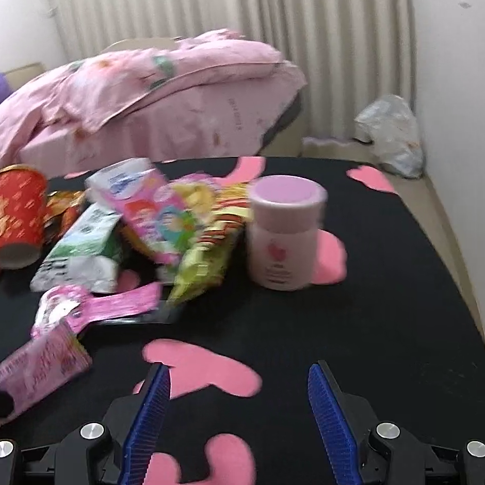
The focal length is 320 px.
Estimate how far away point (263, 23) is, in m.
1.521
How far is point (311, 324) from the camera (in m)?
0.196
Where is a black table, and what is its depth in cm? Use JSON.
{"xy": [393, 305], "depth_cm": 20.2}
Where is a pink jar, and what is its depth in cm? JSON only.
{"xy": [285, 232], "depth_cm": 19.3}
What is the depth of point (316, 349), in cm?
18.1
